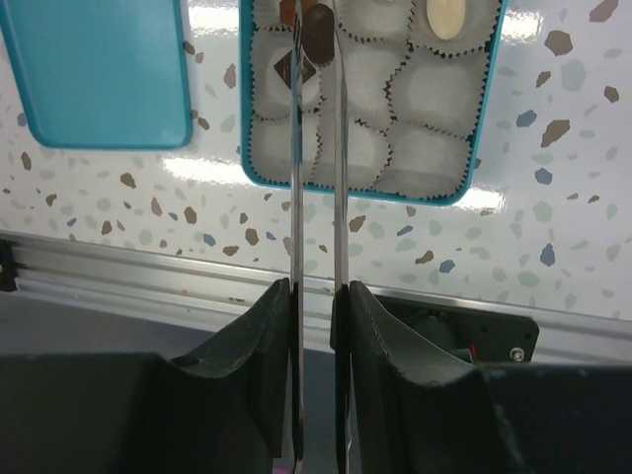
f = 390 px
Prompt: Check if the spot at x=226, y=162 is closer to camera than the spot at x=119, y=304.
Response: yes

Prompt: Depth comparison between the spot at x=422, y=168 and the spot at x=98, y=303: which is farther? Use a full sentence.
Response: Between the spot at x=422, y=168 and the spot at x=98, y=303, the more distant from the lens is the spot at x=98, y=303.

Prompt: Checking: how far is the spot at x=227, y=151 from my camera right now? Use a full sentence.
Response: The distance between the lens and the spot at x=227, y=151 is 37.8 cm.

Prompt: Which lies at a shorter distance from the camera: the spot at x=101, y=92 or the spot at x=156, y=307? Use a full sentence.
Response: Of the spot at x=101, y=92 and the spot at x=156, y=307, the camera is closer to the spot at x=101, y=92.

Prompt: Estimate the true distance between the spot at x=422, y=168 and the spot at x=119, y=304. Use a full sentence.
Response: As the crow flies, the spot at x=422, y=168 to the spot at x=119, y=304 is 38.6 cm.

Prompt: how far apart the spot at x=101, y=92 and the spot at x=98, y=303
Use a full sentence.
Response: The straight-line distance between the spot at x=101, y=92 and the spot at x=98, y=303 is 25.1 cm.

